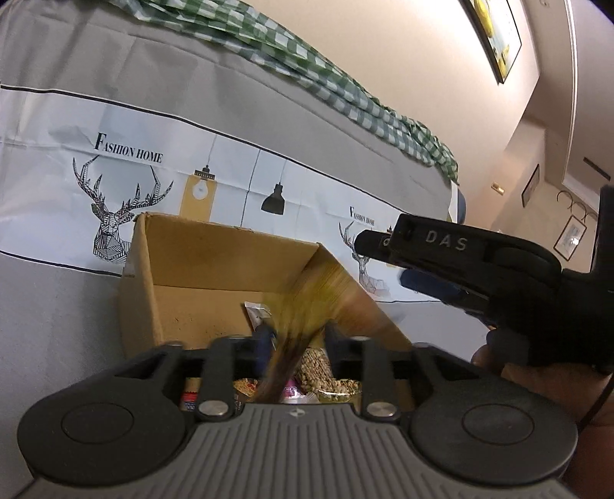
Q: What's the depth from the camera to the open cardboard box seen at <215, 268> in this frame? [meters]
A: roughly 0.367 meters
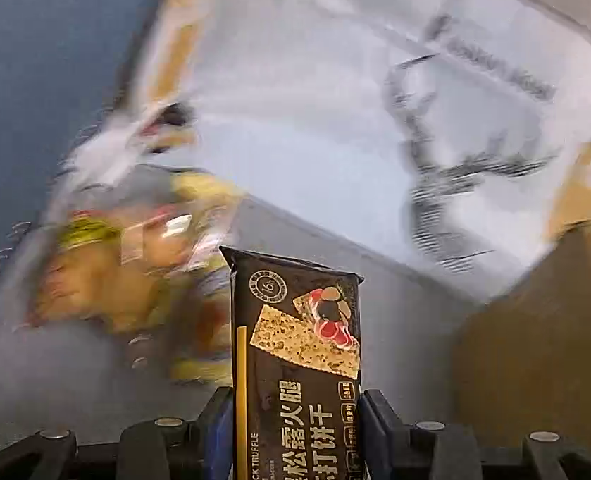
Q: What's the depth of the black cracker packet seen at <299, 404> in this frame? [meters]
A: roughly 0.139 meters
